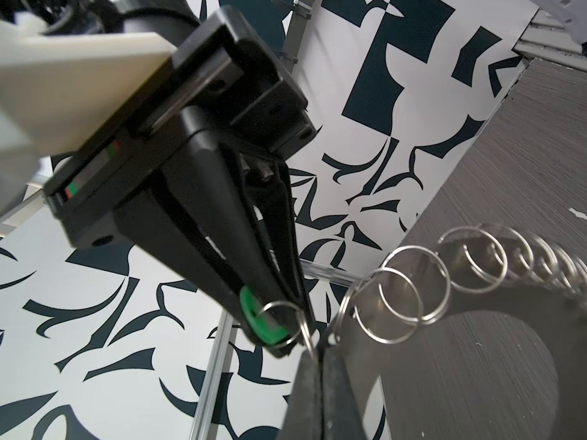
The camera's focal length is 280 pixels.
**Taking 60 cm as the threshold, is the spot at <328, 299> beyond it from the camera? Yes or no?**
Yes.

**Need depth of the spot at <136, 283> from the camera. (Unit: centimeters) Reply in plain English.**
Estimated at 73 cm.

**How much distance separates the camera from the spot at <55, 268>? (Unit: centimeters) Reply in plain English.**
Roughly 69 cm from the viewpoint.

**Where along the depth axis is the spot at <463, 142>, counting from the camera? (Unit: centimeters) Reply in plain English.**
About 66 cm.

